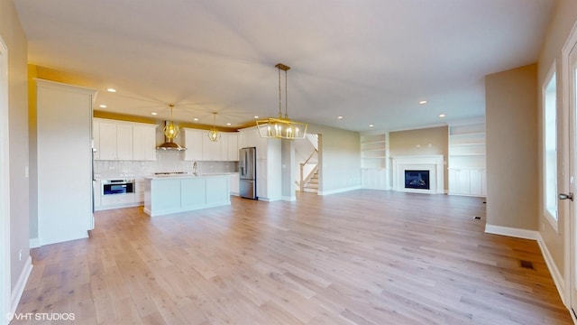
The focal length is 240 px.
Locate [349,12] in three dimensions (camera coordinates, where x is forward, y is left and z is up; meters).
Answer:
(2.24, -0.58, 1.42)

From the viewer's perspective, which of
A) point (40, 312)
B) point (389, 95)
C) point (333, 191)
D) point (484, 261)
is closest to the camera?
point (40, 312)

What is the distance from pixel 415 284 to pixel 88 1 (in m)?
3.97

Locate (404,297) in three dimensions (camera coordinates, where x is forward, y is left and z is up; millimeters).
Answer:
(2070, -1017, -1183)

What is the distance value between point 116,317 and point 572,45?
13.4ft

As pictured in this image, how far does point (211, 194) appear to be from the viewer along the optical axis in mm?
6410

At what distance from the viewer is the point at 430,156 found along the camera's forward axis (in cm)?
881

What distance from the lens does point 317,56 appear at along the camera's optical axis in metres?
3.15

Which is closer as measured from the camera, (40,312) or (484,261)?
(40,312)

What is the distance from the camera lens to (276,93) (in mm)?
4734

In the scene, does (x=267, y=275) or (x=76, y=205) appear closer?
(x=267, y=275)

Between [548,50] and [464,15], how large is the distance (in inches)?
48.8

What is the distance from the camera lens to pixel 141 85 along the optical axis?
4.20m

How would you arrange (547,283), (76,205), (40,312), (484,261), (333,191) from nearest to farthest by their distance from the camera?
(40,312) → (547,283) → (484,261) → (76,205) → (333,191)

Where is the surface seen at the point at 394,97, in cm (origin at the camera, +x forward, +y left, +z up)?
(514, -231, 140)

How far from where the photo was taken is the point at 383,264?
276 cm

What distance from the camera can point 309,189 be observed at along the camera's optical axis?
32.8ft

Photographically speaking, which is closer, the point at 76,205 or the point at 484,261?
the point at 484,261

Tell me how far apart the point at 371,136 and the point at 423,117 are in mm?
3232

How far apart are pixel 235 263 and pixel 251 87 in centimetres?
303

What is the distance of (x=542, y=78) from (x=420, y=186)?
6.66 m

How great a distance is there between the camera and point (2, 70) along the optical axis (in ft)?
5.79

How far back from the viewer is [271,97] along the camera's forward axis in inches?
198
